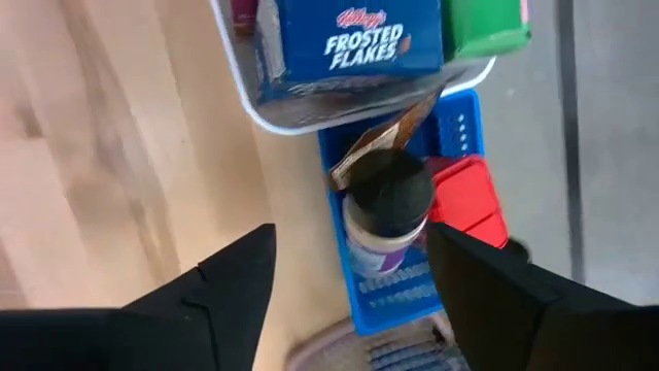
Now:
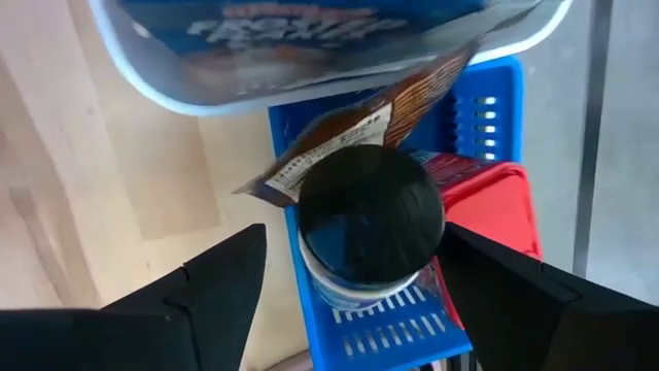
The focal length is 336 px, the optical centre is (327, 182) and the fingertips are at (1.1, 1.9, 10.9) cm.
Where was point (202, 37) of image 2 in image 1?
[292, 91]
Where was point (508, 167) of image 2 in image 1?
[473, 158]
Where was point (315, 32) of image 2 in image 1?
[353, 84]
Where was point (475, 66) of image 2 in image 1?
[447, 96]
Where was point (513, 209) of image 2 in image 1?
[478, 185]
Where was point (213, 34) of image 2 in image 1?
[299, 89]
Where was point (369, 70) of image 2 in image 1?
[380, 103]
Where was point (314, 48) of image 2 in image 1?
[348, 92]
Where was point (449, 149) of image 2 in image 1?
[436, 153]
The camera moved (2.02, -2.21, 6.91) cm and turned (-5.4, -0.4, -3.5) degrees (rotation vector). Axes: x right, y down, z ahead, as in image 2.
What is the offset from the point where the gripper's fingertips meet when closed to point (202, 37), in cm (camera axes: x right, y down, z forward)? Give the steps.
Same point in image 1: (292, 91)
Lens distortion: small
With the camera's turn undone = (292, 91) rotated by (5.4, 0.4, 3.5) degrees = (300, 54)
Disparity in x = 300 - 202 = 98 px
Pixels from centre = 300 - 327 = -27 px
Depth = (focal length * move right - pixels from centre * move ahead) / disparity = (336 * 2.02 - (-27) * 6.91) / 98 = (678.72 - (-186.57)) / 98 = 865.29 / 98 = 8.8 cm
Right of the camera = (x - centre x) * depth / focal length = (202 - 327) * 8.8 / 336 = -3.3 cm
Down from the camera = (y - centre y) * depth / focal length = (37 - 182) * 8.8 / 336 = -3.8 cm
From the fingertips = (right, down, depth) - fingertips = (-3.3, -3.8, 8.8) - (1.1, 1.9, 10.9) = (-4.4, -5.7, -2.1) cm
Is that point where the fingertips would close? no
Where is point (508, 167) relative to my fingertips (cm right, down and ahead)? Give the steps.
Same point in image 1: (473, 158)
Lens distortion: small
With the camera's turn undone = (473, 158) rotated by (5.4, 0.4, 3.5) degrees = (479, 135)
Disparity in y = 135 - 167 = -32 px
Pixels from centre = 135 - 182 = -47 px
Depth = (focal length * move down - pixels from centre * move ahead) / disparity = (336 * (-2.21) - (-47) * 6.91) / (-32) = (-742.56 - (-324.77)) / (-32) = -417.79 / (-32) = 13.1 cm
Right of the camera = (x - centre x) * depth / focal length = (508 - 327) * 13.1 / 336 = 7.1 cm
Down from the camera = (y - centre y) * depth / focal length = (167 - 182) * 13.1 / 336 = -0.6 cm
From the fingertips = (right, down, depth) - fingertips = (7.1, -0.6, 13.1) - (1.1, 1.9, 10.9) = (6.0, -2.5, 2.2) cm
Is that point where the fingertips would close? no
